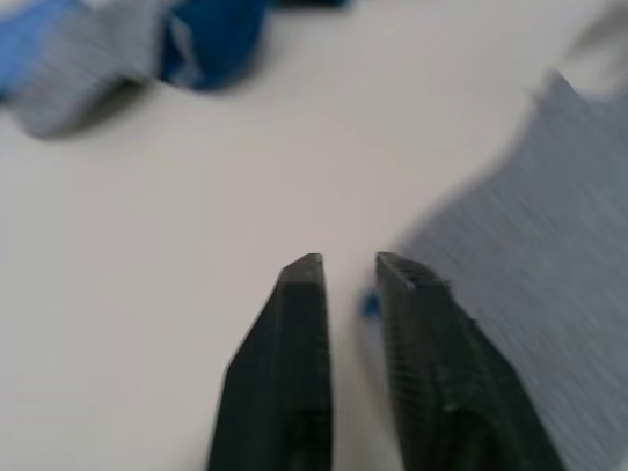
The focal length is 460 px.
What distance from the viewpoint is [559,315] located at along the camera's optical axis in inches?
5.02

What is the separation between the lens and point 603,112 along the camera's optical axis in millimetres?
183

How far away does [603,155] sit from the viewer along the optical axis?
16.8cm

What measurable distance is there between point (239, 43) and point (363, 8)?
91mm

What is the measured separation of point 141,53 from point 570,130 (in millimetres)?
191

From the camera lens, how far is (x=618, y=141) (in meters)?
0.171

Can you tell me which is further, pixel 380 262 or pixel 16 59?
pixel 16 59

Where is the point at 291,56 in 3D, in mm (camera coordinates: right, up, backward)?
(-11, 90, -226)

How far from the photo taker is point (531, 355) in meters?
0.121

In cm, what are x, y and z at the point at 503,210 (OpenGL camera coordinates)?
(6.3, 0.9, -15.3)

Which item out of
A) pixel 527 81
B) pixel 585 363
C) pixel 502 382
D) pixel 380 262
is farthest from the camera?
pixel 527 81

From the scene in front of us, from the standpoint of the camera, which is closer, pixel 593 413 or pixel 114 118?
pixel 593 413

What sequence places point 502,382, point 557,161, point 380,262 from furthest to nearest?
point 557,161
point 380,262
point 502,382

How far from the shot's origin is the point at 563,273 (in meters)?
0.137

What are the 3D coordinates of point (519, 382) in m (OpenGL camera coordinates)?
(0.029, -0.021, -0.065)

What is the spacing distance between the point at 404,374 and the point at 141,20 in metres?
0.216

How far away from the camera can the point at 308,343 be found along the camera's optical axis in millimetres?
66

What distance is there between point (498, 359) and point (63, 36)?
23.6cm

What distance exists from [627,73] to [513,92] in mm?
57

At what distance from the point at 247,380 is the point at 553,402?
0.282ft

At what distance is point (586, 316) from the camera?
0.127 metres

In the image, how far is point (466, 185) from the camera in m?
0.164

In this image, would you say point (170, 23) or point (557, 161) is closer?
point (557, 161)
